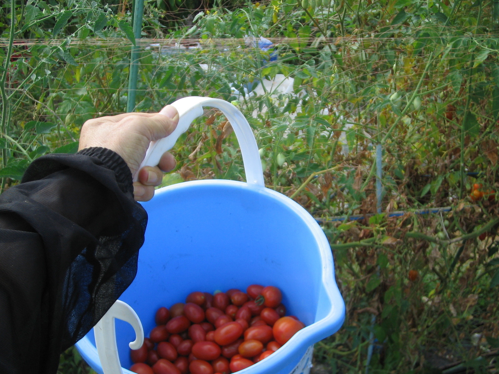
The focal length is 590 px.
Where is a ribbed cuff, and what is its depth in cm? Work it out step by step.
Pixel: (112, 165)
Opposite edges: (92, 146), (133, 185)
Apparent span = √((133 - 92)² + (185 - 146)²) = 57 px
True span ≈ 7.0 cm
Depth = focal length · true span / apparent span = 590 · 7.0 / 57 = 72.5 cm
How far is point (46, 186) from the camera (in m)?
0.671
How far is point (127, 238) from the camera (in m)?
0.726
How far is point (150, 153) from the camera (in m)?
0.804
